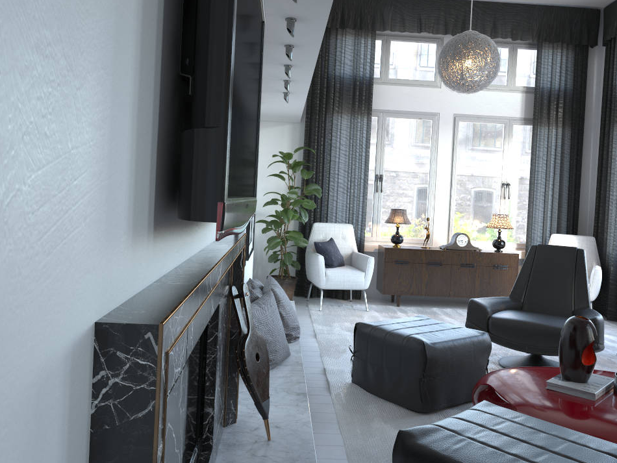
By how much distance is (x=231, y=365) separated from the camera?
2.31m

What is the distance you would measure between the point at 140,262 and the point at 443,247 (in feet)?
17.6

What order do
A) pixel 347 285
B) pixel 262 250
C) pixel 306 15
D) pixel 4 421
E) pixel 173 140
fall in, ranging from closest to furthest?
pixel 4 421 → pixel 173 140 → pixel 306 15 → pixel 347 285 → pixel 262 250

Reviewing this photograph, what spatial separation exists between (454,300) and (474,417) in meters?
4.64

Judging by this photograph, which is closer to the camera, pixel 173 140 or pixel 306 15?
pixel 173 140

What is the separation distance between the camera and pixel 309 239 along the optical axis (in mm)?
6015

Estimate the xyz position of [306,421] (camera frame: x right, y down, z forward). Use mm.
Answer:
(-10, 784, 2417)

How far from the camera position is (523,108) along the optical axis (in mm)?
6362

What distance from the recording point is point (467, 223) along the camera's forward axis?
21.1ft

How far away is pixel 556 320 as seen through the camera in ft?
12.3

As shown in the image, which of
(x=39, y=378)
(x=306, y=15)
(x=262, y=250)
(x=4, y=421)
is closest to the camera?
(x=4, y=421)

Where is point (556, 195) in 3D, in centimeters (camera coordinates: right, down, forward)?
(271, -40, 631)

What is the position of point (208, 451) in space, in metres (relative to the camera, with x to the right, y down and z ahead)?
(-0.32, 0.70, 1.87)

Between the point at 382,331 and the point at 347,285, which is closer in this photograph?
the point at 382,331

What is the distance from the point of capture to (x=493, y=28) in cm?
614

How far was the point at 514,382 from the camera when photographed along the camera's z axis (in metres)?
2.63

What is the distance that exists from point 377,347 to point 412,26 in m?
4.10

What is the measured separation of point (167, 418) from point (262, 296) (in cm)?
236

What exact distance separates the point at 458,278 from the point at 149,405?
5.53 metres

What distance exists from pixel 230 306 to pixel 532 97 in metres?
5.26

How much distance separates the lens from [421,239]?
21.0ft

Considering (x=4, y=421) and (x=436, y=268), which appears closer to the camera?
(x=4, y=421)

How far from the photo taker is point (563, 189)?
628 centimetres
